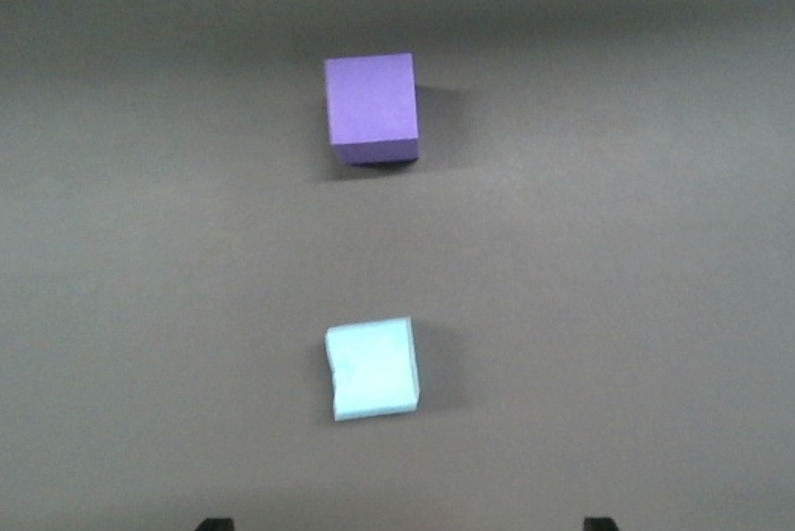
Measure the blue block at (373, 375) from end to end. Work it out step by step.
Real span ≈ 6.9 cm
Edges: (367, 323), (378, 413)
Span in the image = √((378 − 367)² + (413 − 323)²) = 91 px
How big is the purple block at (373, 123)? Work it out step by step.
Real span ≈ 7.5 cm
Edges: (368, 57), (376, 163)
Span in the image = √((376 − 368)² + (163 − 57)²) = 106 px
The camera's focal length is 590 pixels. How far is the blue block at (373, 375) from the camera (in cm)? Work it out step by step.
Depth = focal length × real span / span in the image = 590 × 6.9 / 91 = 44.7 cm
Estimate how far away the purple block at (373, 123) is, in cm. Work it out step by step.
Depth = focal length × real span / span in the image = 590 × 7.5 / 106 = 41.7 cm
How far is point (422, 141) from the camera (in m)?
0.473
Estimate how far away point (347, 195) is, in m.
0.474
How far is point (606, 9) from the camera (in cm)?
47.0
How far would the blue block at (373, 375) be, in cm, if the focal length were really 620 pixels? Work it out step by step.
Depth = focal length × real span / span in the image = 620 × 6.9 / 91 = 47.0 cm
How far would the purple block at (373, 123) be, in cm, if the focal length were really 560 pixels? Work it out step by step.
Depth = focal length × real span / span in the image = 560 × 7.5 / 106 = 39.6 cm
